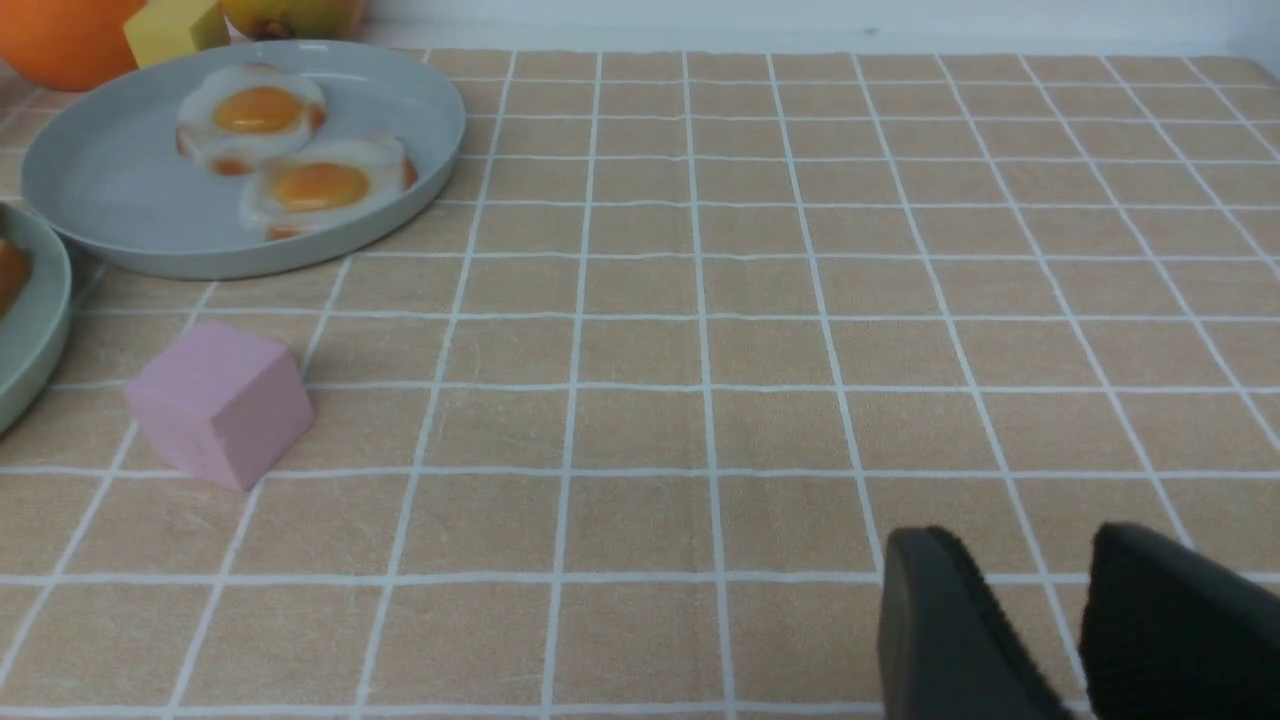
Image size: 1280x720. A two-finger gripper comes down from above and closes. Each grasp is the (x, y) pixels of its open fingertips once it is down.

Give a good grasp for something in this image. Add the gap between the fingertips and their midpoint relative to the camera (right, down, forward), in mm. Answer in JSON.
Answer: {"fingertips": [[140, 476], [313, 376]], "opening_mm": 60, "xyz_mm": [-138, 15, 293]}

